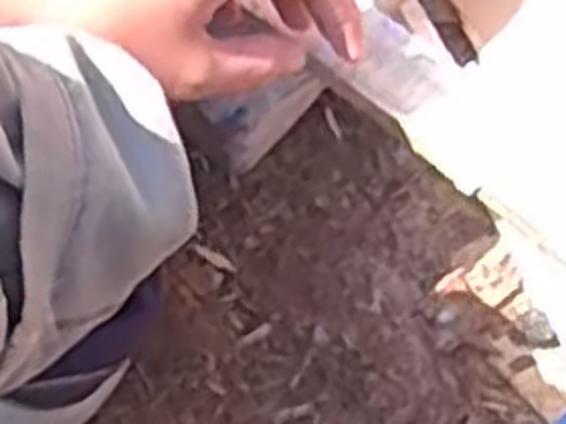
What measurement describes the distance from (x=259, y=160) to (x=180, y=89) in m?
0.176

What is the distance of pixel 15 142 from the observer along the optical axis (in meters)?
0.349

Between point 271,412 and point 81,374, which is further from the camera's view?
point 271,412

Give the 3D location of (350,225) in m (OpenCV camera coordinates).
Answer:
(0.034, 0.007, 0.623)

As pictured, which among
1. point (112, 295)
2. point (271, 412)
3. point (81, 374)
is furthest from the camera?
point (271, 412)

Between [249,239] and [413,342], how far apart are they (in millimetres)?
97

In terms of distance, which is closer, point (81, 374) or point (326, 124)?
point (81, 374)

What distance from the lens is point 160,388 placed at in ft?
1.881

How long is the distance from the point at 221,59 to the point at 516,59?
228mm

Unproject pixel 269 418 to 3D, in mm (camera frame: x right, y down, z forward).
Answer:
(-6, 101, 593)

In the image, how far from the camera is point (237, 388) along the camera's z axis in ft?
1.935

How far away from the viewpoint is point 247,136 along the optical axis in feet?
1.852

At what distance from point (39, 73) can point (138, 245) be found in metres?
0.067

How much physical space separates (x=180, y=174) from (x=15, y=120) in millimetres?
63

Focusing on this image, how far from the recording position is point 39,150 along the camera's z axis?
0.346 metres

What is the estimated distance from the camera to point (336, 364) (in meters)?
0.611

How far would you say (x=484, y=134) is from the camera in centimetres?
54.3

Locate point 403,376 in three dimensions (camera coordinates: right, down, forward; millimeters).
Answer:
(59, 82, 609)

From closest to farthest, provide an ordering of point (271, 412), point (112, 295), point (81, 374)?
point (112, 295) → point (81, 374) → point (271, 412)

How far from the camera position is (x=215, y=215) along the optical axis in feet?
2.019

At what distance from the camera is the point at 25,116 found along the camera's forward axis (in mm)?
345

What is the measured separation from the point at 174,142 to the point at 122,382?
0.673 ft
